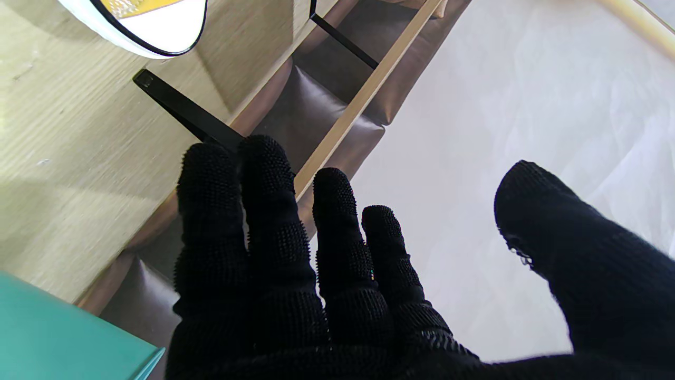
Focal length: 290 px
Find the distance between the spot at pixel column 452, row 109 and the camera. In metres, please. roughly 0.542 metres
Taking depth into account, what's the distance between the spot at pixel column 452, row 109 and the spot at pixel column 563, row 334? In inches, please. roughly 17.3 inches
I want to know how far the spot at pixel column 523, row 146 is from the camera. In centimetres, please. roughly 55.1 centimetres
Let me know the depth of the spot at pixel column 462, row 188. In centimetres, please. roughly 51.5 centimetres
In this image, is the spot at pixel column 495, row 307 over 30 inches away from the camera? no
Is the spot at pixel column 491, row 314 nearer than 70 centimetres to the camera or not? yes
